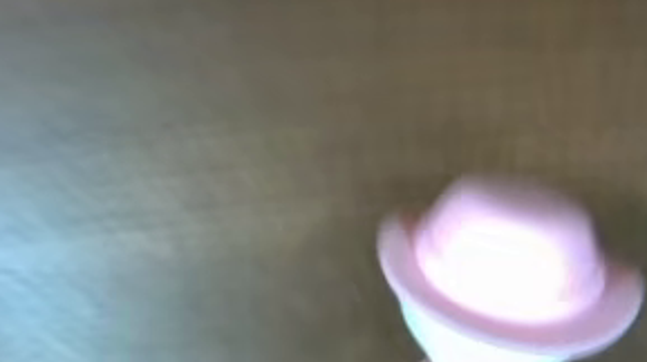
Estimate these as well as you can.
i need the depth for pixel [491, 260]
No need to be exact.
Approximately 0.16 m.
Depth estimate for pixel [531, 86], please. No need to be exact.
The depth is 0.22 m.
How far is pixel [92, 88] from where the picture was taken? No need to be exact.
Roughly 0.25 m.
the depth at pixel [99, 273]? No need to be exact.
It's 0.24 m away.
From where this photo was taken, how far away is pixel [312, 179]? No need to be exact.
Around 0.23 m.
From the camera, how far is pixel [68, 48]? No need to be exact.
0.25 m or so.
